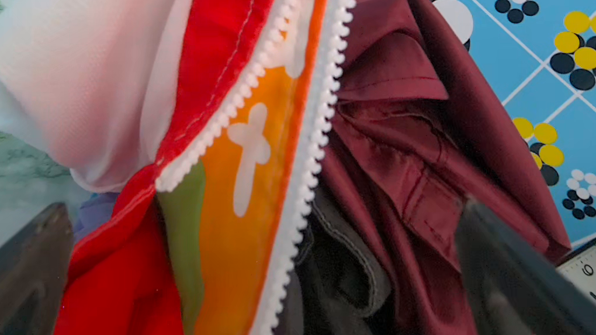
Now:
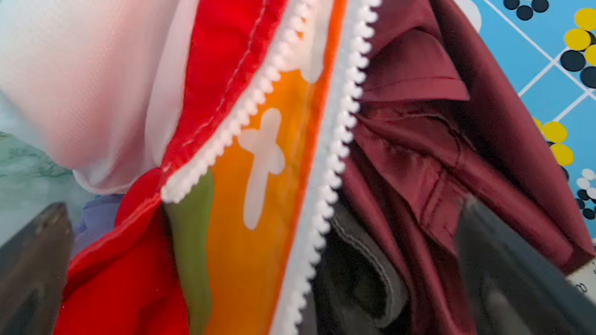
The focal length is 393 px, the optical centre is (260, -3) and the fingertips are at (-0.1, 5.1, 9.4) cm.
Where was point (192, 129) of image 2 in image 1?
[185, 124]
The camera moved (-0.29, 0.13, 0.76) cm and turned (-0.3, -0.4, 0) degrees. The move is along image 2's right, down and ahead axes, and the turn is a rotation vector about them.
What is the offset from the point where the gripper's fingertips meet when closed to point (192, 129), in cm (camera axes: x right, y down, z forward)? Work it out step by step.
In image 1: (185, 124)
Lens distortion: small
Without the rotation = (185, 124) rotated by (0.3, 0.4, 0) degrees = (188, 122)
Parallax in y = 122 - 129 = -7 px, too small to triangulate
Estimated depth ≈ 11.8 cm
Right of the camera ≈ -2.0 cm
Down from the camera ≈ 3.7 cm
Offset = (right, down, depth) - fingertips = (-2.0, 3.7, 11.8) - (-0.1, 5.1, 9.4) = (-1.9, -1.4, 2.4) cm
Would closing now pinch that exact spot? no
